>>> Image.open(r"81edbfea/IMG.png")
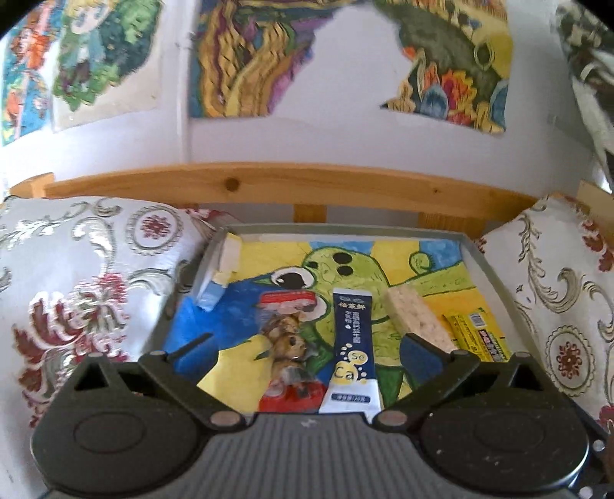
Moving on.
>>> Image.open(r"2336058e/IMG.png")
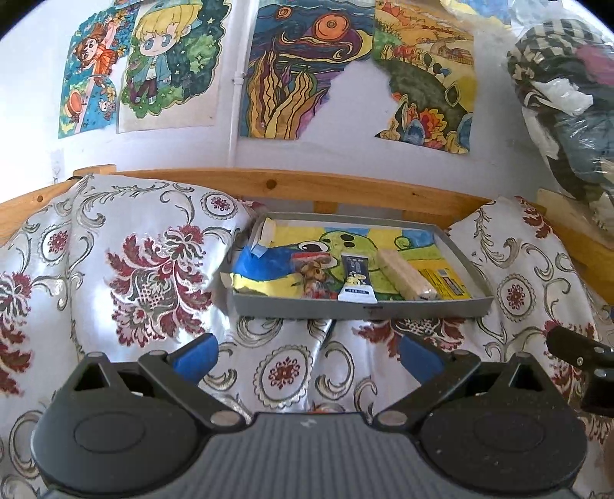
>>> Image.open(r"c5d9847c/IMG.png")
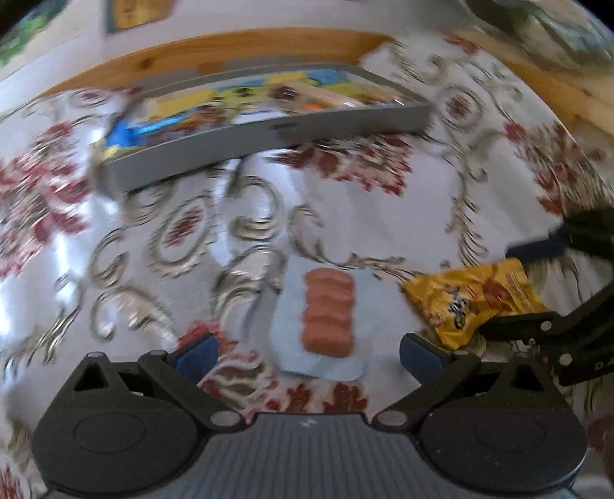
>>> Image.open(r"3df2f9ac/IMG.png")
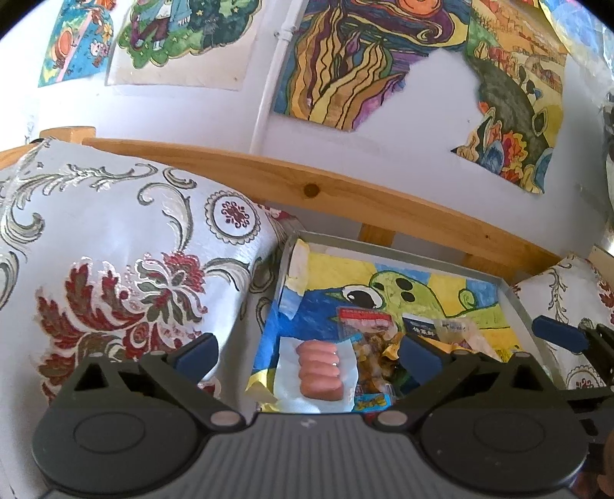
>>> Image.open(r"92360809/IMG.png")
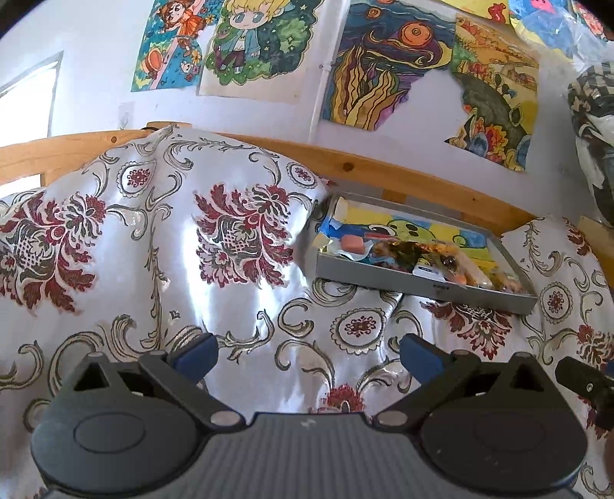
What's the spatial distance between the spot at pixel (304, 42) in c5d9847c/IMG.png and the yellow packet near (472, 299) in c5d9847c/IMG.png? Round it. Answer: 0.49m.
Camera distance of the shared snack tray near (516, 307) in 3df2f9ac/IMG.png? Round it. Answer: 0.35m.
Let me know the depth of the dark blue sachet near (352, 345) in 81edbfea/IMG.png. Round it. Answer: 0.24m.
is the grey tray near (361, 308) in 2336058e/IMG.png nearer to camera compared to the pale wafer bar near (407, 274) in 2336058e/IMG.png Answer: Yes.
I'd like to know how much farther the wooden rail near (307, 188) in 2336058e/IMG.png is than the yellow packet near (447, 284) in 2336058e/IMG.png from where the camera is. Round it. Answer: 0.14m.
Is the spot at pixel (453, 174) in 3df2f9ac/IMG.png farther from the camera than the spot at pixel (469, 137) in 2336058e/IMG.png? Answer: No.
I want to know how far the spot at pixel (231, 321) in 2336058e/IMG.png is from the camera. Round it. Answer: 0.36m.
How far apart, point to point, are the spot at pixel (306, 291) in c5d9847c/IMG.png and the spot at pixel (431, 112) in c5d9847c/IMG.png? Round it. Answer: 0.26m.
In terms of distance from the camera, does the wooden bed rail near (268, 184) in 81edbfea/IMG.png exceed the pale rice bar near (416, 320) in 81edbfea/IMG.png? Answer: Yes.
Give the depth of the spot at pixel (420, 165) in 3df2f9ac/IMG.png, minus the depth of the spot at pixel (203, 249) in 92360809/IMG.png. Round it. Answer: 0.10m.
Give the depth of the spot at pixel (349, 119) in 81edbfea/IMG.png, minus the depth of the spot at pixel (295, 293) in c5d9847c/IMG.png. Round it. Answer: 0.20m.
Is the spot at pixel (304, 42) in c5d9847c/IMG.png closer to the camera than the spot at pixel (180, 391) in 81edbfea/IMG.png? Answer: No.
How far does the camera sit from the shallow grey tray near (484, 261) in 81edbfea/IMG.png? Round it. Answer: 0.33m.
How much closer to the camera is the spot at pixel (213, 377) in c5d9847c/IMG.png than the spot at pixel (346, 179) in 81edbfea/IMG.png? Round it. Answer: 0.21m.
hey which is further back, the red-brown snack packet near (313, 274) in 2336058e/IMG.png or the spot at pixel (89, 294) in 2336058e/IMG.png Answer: The red-brown snack packet near (313, 274) in 2336058e/IMG.png.
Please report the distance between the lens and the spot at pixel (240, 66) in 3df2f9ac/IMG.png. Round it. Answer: 0.34m.
